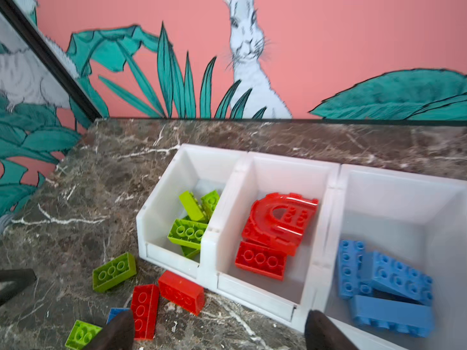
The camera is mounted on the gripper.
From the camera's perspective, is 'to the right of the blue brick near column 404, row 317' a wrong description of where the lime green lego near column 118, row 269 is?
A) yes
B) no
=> A
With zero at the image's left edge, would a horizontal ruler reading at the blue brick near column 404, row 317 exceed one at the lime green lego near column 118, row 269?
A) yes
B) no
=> A
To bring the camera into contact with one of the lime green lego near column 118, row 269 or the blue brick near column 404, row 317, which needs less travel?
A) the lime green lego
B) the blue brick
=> B
